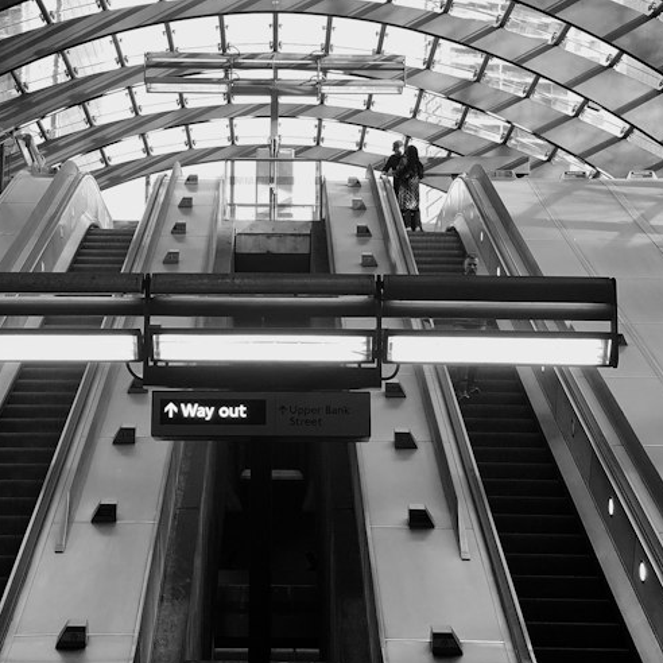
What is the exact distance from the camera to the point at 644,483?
1133 cm

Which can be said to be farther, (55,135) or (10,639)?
(55,135)

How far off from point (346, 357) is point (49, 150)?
37141 millimetres

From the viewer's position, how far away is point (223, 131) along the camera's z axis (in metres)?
48.2

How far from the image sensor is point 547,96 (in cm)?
3855

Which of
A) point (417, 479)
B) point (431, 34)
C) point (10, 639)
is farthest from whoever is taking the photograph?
point (431, 34)

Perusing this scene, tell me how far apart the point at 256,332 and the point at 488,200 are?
1359cm

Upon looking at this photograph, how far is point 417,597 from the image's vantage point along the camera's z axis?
33.0 ft

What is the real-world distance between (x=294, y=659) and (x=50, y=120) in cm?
3204

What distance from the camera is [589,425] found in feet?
40.7

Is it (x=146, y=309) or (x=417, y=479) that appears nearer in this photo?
(x=146, y=309)

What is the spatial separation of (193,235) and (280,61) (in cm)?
1190

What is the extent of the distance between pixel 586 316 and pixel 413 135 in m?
38.7

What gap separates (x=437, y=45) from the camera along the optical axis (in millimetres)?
38345

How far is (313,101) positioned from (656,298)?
2667 centimetres

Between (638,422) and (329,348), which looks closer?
(329,348)

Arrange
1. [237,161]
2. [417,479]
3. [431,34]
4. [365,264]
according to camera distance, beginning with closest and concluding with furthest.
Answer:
[417,479] < [365,264] < [237,161] < [431,34]

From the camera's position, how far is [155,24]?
35410 mm

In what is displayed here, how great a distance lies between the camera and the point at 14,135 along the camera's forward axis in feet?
86.9

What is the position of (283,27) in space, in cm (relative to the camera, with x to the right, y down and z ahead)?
(-149, -943, 3849)

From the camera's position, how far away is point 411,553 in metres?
10.7

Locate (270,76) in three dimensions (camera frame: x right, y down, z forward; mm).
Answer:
(-1618, -6722, 32654)

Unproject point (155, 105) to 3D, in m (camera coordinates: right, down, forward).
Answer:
(-6.30, -8.09, 44.28)
